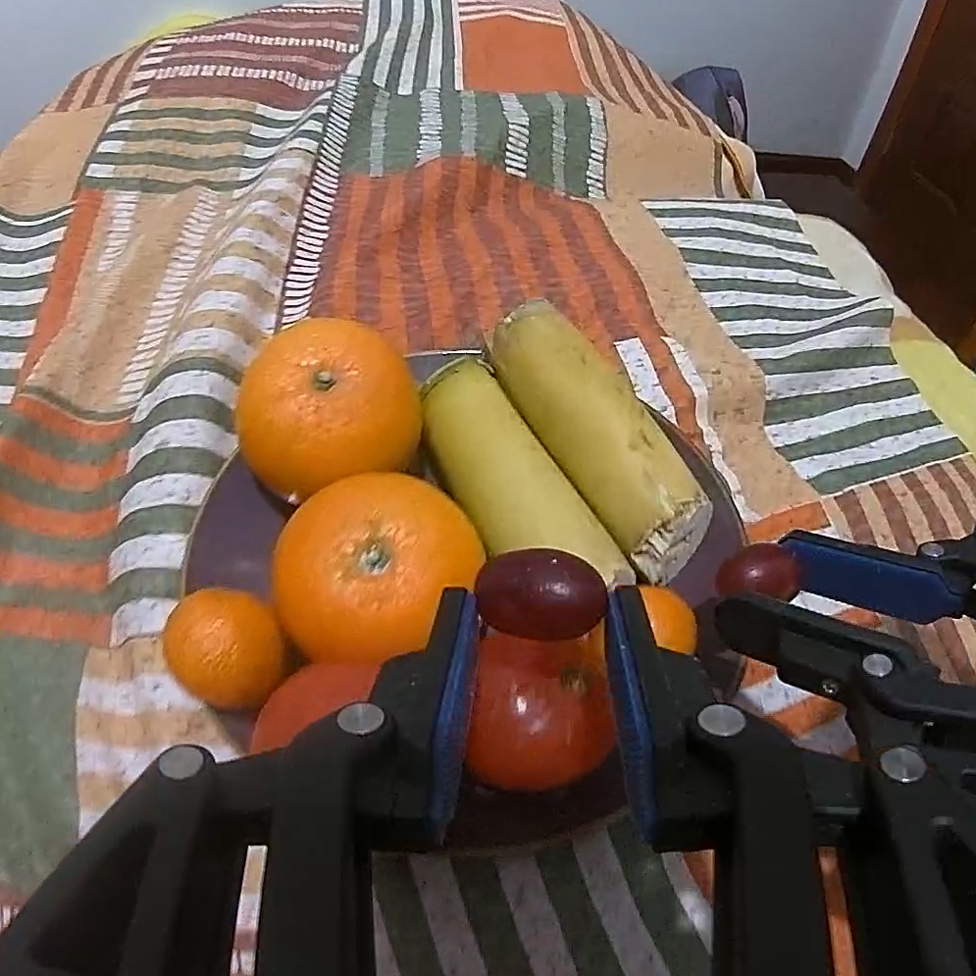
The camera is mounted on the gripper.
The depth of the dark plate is 194 millimetres.
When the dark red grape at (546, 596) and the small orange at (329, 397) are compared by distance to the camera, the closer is the dark red grape.
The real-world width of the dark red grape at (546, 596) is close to 18 millimetres.
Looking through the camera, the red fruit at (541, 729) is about 133 millimetres away.
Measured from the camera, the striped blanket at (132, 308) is 260 millimetres away.
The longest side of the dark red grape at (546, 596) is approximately 26 millimetres.
